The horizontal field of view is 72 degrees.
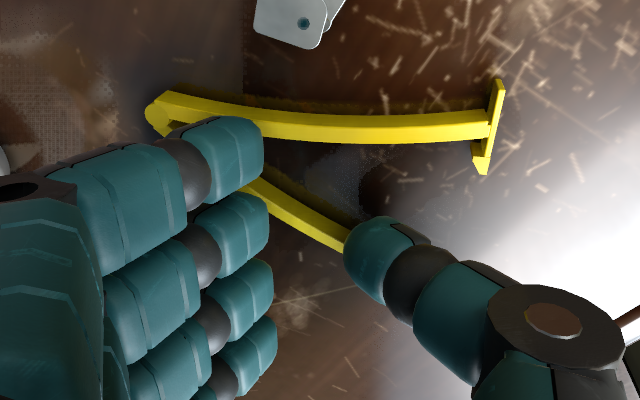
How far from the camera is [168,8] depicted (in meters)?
0.153

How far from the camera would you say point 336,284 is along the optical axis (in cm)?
21.3

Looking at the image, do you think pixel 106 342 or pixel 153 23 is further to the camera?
pixel 153 23

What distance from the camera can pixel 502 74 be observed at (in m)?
0.144

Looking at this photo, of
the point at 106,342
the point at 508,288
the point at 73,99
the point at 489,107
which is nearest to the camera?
the point at 106,342

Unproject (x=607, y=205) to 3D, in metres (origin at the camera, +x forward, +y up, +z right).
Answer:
(0.163, -0.002, 0.106)

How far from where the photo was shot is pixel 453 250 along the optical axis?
18.9cm

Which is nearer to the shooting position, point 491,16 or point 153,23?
point 491,16

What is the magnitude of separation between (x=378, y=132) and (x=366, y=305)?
3.93 inches

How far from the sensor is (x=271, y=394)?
0.280 metres

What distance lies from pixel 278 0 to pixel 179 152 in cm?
5.1

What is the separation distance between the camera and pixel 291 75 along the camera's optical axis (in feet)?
0.519

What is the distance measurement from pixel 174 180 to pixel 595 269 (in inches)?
6.59

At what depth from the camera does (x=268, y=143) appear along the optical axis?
0.577ft

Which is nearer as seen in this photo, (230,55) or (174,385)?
(174,385)

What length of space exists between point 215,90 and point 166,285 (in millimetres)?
80

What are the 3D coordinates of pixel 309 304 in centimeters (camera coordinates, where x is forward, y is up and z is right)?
(22.5, -5.3, -0.5)

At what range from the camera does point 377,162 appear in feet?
0.562

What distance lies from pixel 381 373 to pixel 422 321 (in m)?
0.130

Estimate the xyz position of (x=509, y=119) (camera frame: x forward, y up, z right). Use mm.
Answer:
(152, 28, 65)

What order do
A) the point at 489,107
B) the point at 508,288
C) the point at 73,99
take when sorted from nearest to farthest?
the point at 508,288
the point at 489,107
the point at 73,99

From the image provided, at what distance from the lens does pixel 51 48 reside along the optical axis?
170 millimetres

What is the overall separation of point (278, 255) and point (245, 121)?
3.28 inches
